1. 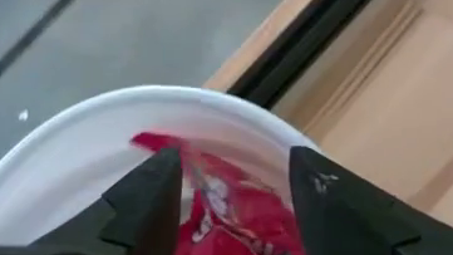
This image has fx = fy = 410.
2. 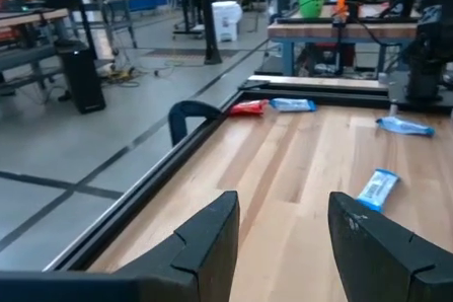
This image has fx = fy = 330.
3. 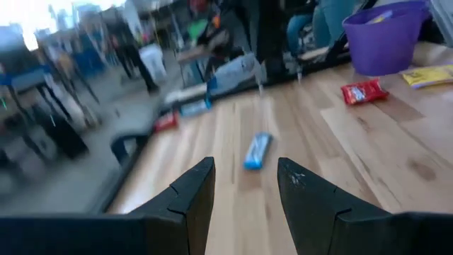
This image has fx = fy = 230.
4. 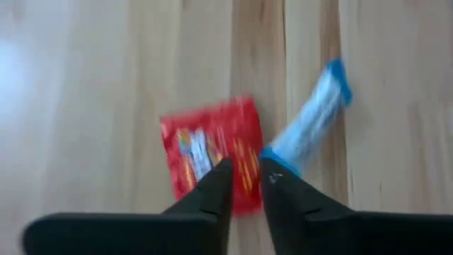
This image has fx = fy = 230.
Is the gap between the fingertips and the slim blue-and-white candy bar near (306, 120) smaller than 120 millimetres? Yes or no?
Yes.
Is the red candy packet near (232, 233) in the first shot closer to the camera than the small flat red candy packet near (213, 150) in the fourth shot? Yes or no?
Yes.
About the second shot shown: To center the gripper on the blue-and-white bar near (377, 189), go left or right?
Right.
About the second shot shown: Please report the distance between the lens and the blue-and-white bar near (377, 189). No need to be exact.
About 408 millimetres.
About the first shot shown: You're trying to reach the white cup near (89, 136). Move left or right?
Left.
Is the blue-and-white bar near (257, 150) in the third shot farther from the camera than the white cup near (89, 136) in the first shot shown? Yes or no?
Yes.
